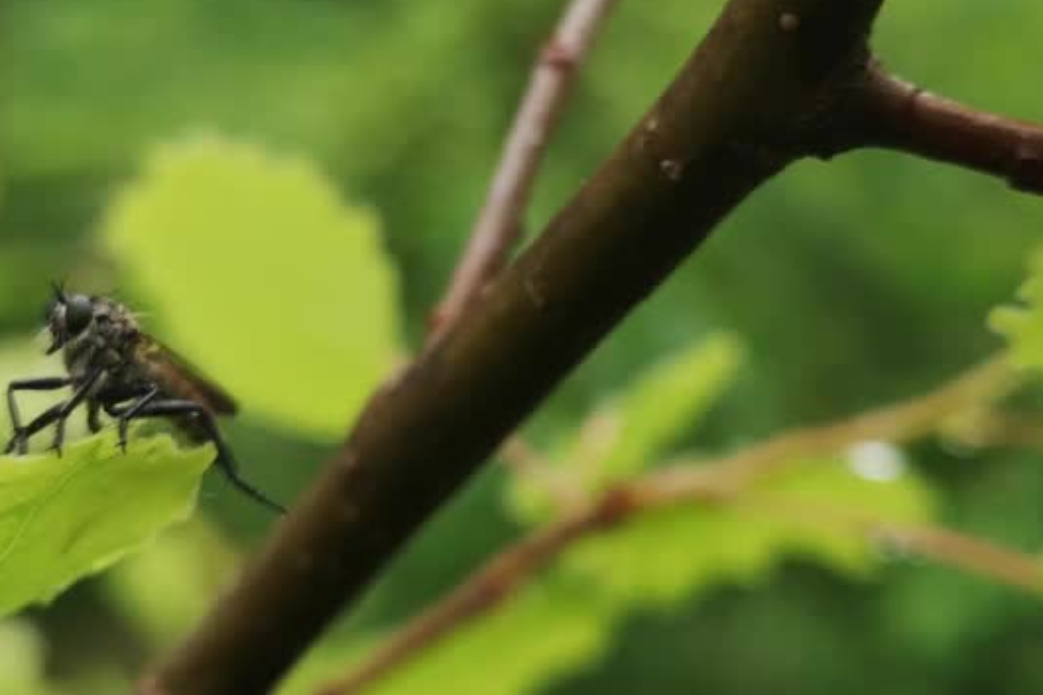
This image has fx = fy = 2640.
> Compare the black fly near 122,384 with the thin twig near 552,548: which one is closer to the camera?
black fly
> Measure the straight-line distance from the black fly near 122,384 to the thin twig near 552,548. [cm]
4.1
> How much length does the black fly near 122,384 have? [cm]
1.6
